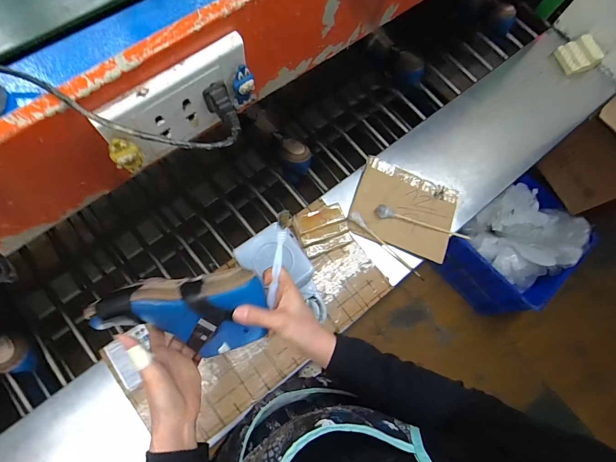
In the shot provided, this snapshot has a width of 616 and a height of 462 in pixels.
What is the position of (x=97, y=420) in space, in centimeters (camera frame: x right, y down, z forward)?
(-36.0, 32.4, 54.5)

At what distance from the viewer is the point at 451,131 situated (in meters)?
0.800

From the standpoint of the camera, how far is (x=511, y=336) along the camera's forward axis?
4.861ft

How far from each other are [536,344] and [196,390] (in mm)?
1577

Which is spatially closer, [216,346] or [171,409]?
[171,409]

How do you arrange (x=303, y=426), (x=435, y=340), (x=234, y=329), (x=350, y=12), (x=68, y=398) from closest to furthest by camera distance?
(x=303, y=426), (x=350, y=12), (x=234, y=329), (x=68, y=398), (x=435, y=340)

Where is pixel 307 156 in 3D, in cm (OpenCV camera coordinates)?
(-0.2, -15.9, 72.7)

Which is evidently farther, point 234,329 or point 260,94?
point 234,329

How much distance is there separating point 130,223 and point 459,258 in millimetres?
1215

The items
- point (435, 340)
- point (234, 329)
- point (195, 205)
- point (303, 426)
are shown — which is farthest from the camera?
point (435, 340)

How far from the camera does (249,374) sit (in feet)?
1.909

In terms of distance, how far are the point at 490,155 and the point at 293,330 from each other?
2.155ft

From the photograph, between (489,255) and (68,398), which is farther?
(489,255)

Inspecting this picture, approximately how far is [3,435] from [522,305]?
1.509m

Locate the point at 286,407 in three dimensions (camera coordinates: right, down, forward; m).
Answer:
(-0.032, 0.260, 0.479)

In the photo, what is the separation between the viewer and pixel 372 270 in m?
0.662

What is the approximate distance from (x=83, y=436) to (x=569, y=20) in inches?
55.87

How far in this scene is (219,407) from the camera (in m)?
0.562

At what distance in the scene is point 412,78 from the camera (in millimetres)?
864

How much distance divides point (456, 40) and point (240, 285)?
94.6 cm

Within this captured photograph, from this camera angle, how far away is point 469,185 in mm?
766

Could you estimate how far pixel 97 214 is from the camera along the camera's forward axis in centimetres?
96.2

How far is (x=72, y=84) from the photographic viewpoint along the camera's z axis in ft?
0.653
